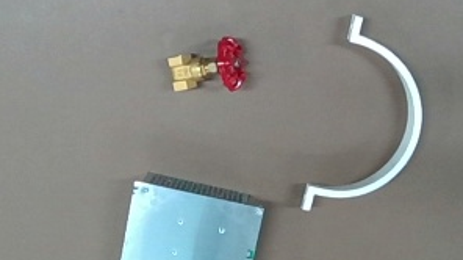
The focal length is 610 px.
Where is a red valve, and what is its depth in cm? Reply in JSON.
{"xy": [230, 63], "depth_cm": 56.9}
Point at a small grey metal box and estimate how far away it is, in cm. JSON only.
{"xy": [191, 235], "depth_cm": 60.3}
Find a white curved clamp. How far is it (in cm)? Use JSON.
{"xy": [373, 182], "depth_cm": 60.0}
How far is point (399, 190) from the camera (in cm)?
62.2
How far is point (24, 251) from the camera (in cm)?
65.4
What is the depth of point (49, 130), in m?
0.632
